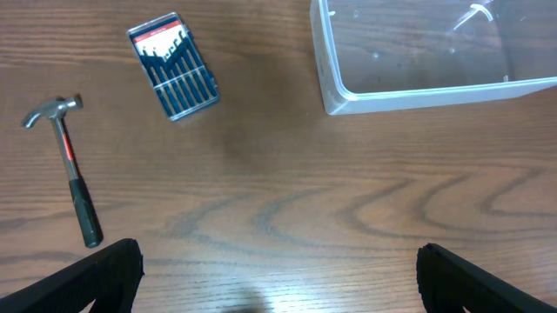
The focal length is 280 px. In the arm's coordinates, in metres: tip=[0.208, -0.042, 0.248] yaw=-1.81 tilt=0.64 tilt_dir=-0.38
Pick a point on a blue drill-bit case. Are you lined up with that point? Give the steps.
Blue drill-bit case: pixel (180, 76)
Where the gripper would land if lowered vertically: (257, 221)
Offset right in the picture ≈ -0.102 m
Offset up in the picture ≈ 0.178 m
Picture right, in the arm's axes = (cos(yaw), sin(yaw)) = (cos(-1.81), sin(-1.81)) = (-0.237, -0.972)
Picture up, in the arm's axes = (-sin(yaw), cos(yaw)) = (0.972, -0.237)
Move = offset right × picture right + offset up × picture up = -0.102 × (-0.237, -0.972) + 0.178 × (0.972, -0.237) = (0.197, 0.057) m
Target = tip + move = (0.208, -0.042) + (0.197, 0.057) = (0.405, 0.015) m
Distance to move = √(0.197² + 0.057²) = 0.205 m
Lined up (within 0.02 m)? 0.205 ≥ 0.02, so no
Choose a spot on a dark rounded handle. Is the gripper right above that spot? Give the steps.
Dark rounded handle: pixel (90, 225)
Where the gripper would land if lowered vertically: (257, 221)
Offset right in the picture ≈ -0.193 m
Offset up in the picture ≈ -0.006 m
Picture right, in the arm's axes = (cos(yaw), sin(yaw)) = (cos(-1.81), sin(-1.81)) = (-0.237, -0.972)
Picture up, in the arm's axes = (-sin(yaw), cos(yaw)) = (0.972, -0.237)
Move = offset right × picture right + offset up × picture up = -0.193 × (-0.237, -0.972) + (-0.006) × (0.972, -0.237) = (0.040, 0.189) m
Target = tip + move = (0.208, -0.042) + (0.040, 0.189) = (0.248, 0.147) m
Distance to move = √(0.040² + 0.189²) = 0.193 m
Lined up (within 0.02 m)? 0.193 ≥ 0.02, so no
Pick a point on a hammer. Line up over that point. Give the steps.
Hammer: pixel (53, 109)
Where the gripper would land if lowered vertically: (257, 221)
Offset right in the picture ≈ -0.252 m
Offset up in the picture ≈ 0.132 m
Picture right, in the arm's axes = (cos(yaw), sin(yaw)) = (cos(-1.81), sin(-1.81)) = (-0.237, -0.972)
Picture up, in the arm's axes = (-sin(yaw), cos(yaw)) = (0.972, -0.237)
Move = offset right × picture right + offset up × picture up = -0.252 × (-0.237, -0.972) + 0.132 × (0.972, -0.237) = (0.188, 0.214) m
Target = tip + move = (0.208, -0.042) + (0.188, 0.214) = (0.396, 0.172) m
Distance to move = √(0.188² + 0.214²) = 0.285 m
Lined up before moving (within 0.02 m)? 0.285 ≥ 0.02, so no
